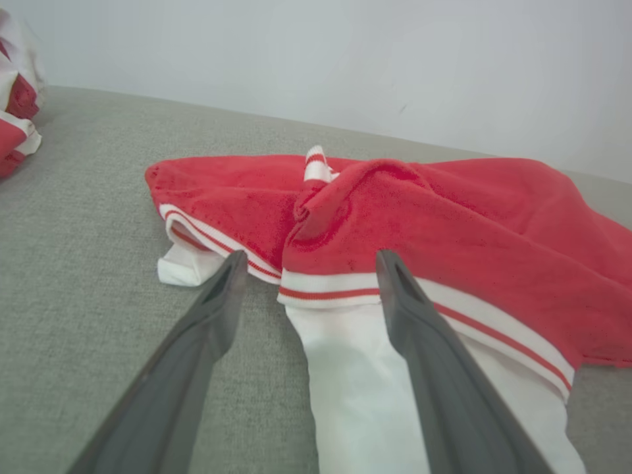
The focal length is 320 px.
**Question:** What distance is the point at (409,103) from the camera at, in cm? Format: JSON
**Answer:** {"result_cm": 57.3}

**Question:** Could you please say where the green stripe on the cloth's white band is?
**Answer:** The stripe is red, not green.

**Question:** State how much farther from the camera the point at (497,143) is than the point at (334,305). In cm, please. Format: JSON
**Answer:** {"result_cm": 48.4}

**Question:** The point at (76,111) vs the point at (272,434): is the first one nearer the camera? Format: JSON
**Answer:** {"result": false}

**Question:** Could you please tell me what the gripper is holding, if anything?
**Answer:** Nothing visible between its fingers.

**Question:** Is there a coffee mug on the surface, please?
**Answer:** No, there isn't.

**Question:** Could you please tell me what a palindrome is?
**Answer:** A palindrome is a word or phrase that reads the same forwards and backwards.

